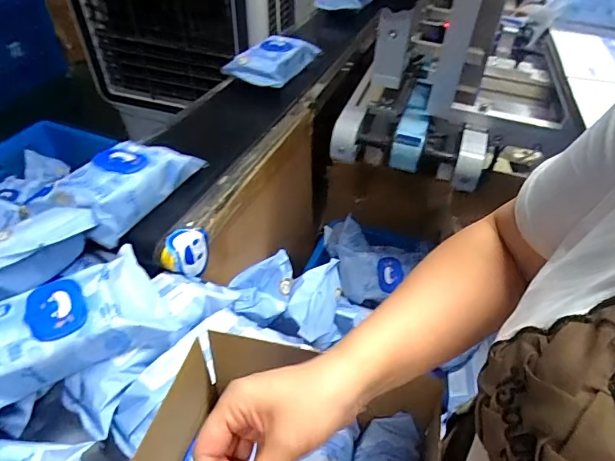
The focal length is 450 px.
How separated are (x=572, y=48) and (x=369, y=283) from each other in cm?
68.8

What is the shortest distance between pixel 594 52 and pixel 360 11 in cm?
74.5

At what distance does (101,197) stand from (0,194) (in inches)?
36.20

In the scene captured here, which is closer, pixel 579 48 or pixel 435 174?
pixel 579 48

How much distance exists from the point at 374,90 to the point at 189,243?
42.7 centimetres

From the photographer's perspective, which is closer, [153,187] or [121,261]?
[121,261]

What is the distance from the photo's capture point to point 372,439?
462 mm

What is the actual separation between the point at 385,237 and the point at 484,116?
49.3 cm

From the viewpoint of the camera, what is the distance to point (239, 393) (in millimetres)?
293

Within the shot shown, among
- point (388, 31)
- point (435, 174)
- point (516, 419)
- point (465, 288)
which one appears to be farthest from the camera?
point (435, 174)

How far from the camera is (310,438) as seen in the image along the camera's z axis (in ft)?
0.92

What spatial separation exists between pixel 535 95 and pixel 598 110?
26.9 cm

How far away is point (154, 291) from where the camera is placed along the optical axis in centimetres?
62.0

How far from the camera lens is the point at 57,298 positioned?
0.55 metres

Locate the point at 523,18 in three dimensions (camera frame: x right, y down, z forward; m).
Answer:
(0.510, -0.501, 1.038)

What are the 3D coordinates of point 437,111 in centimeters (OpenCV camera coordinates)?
(23.1, -21.1, 78.4)

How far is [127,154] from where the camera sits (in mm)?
706

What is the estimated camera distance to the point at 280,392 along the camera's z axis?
295 mm

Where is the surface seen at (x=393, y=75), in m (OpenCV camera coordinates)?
(0.149, -0.268, 0.766)

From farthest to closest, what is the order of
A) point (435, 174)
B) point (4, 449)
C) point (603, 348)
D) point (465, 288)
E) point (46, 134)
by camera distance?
point (46, 134) > point (435, 174) > point (4, 449) > point (465, 288) > point (603, 348)

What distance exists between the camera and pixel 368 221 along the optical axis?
1348 millimetres

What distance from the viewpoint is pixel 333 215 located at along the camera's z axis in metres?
1.33
